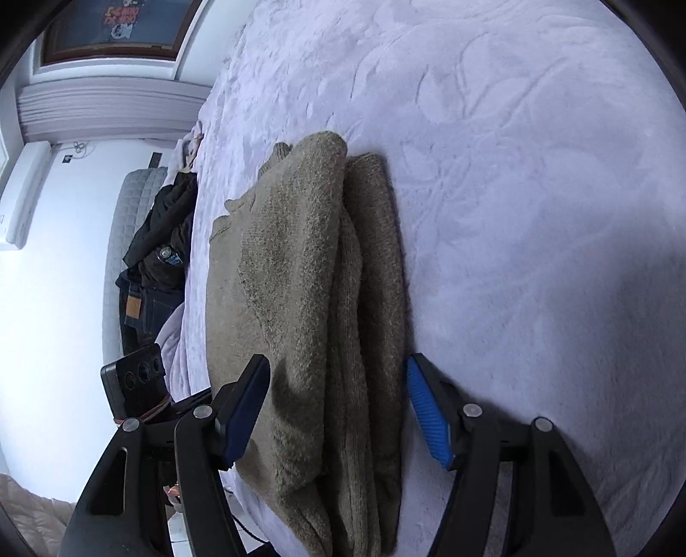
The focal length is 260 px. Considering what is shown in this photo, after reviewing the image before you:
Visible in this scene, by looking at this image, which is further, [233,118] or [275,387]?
[233,118]

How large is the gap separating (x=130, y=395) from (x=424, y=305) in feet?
0.842

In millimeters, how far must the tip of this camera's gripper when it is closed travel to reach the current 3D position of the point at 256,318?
55

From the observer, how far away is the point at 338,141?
110mm

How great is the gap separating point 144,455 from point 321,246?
0.102 metres

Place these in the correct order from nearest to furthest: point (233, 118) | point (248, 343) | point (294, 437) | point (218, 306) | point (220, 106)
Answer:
point (294, 437) < point (248, 343) < point (218, 306) < point (233, 118) < point (220, 106)

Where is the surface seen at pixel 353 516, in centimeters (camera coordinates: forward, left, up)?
(9.5, -0.9, -11.1)

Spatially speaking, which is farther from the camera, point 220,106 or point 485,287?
point 220,106

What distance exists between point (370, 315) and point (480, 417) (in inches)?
2.55

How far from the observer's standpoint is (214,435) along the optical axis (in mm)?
68

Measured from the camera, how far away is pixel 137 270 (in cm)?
74.1

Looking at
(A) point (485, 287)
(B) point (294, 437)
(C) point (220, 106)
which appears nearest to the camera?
(A) point (485, 287)

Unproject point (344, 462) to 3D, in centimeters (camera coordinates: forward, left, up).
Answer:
(10.1, -0.4, -7.6)

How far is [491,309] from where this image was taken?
7.7cm

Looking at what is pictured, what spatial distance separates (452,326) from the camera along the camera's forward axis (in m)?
0.090

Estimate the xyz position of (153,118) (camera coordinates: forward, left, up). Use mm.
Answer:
(1326, 1400, 1335)

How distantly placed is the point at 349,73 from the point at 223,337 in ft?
0.706

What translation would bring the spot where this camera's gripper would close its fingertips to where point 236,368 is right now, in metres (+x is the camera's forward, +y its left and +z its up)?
(0.051, 0.074, -0.020)

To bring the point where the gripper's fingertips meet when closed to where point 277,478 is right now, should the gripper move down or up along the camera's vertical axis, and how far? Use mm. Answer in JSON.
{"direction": "down", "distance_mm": 52}

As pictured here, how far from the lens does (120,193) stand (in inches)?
50.23

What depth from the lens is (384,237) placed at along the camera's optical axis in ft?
0.367

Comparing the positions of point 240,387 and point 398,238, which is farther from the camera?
point 398,238

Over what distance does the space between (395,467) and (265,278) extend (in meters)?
0.122

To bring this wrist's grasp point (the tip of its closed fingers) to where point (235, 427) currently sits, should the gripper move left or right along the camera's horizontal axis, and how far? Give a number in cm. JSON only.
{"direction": "left", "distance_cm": 3.4}

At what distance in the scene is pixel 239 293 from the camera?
170 mm

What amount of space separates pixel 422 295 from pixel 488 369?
4.0cm

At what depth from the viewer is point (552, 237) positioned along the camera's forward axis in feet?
0.190
